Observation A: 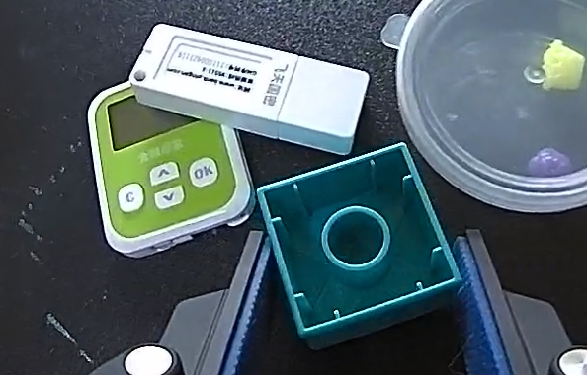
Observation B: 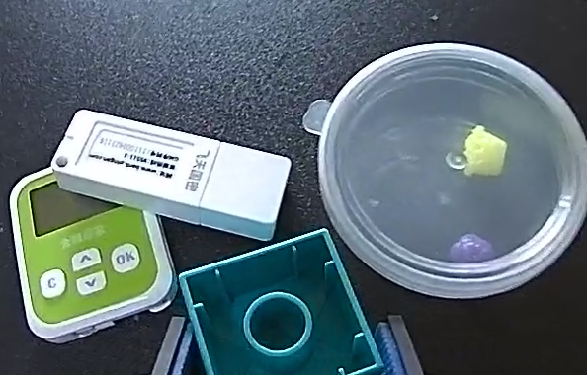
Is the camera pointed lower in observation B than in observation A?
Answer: no
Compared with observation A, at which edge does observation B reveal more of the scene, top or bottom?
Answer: top
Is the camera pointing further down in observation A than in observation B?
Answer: yes
